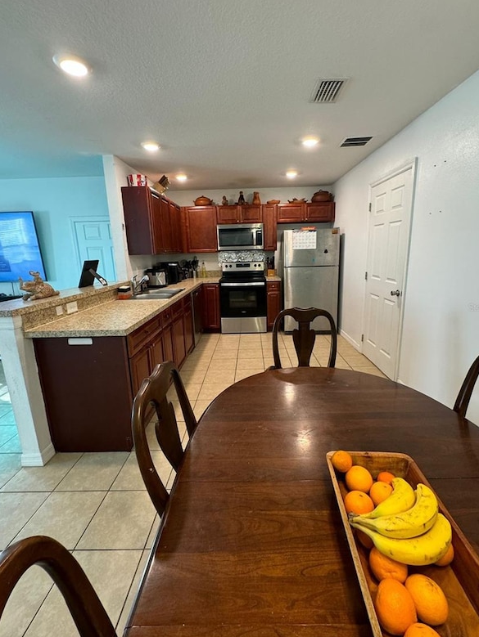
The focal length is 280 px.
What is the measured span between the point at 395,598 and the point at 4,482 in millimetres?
2234

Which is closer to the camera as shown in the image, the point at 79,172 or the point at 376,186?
the point at 376,186

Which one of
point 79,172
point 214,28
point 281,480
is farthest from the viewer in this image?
point 79,172

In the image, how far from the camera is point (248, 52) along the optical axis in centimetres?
144

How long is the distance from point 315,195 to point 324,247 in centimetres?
104

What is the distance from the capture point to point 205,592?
552 millimetres

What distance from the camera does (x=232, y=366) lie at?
3.31 metres

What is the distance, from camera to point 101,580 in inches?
49.8

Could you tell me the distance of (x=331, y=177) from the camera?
4069 millimetres

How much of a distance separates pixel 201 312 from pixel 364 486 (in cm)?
393

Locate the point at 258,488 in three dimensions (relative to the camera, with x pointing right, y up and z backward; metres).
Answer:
(0.05, -0.46, -0.77)

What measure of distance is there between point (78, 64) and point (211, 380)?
2.62 m

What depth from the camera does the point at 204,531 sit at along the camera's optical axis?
664 millimetres

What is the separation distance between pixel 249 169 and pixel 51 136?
7.07 ft

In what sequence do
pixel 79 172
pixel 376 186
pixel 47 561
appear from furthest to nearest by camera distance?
pixel 79 172 > pixel 376 186 > pixel 47 561

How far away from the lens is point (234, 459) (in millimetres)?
872

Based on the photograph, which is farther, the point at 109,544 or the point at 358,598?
the point at 109,544

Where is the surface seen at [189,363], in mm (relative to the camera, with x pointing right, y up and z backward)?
(-610, -545, -3480)

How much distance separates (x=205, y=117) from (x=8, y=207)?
3630 millimetres

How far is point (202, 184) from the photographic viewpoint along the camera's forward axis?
170 inches

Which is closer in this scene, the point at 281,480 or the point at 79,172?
the point at 281,480

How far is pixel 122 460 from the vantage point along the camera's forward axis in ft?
6.39

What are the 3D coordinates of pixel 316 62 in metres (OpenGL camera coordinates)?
(0.45, 1.48, -1.51)
